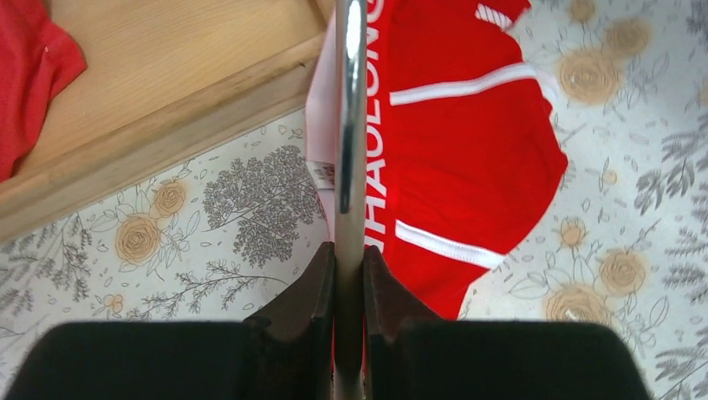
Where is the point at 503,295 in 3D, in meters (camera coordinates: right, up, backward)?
(0.101, -0.064, -0.249)

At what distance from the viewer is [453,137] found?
0.793 feet

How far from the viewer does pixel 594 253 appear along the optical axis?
24.6 cm

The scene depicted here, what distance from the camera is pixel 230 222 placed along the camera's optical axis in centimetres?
28.8

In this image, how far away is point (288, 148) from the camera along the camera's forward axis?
29.4 centimetres

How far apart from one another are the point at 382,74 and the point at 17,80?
0.31m

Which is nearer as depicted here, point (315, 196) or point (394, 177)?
point (394, 177)

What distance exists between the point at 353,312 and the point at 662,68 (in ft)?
0.97

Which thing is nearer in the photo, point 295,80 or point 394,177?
point 394,177

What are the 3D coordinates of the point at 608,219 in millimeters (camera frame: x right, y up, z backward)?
(173, -13, -249)

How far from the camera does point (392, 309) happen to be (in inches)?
3.29

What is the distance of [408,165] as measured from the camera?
222 millimetres

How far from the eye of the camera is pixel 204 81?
31.1cm

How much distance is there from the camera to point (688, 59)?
26.4cm

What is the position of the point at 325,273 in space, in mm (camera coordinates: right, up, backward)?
(-8, -22, -110)

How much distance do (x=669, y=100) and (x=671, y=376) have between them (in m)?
0.18

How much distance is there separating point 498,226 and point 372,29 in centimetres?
14.7

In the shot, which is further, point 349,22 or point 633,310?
point 633,310

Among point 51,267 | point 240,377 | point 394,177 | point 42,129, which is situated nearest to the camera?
point 240,377

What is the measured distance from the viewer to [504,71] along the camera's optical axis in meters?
0.24

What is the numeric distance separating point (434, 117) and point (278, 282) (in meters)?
0.16

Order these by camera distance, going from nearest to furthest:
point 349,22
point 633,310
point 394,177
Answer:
point 349,22, point 394,177, point 633,310

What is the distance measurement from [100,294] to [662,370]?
39.8cm
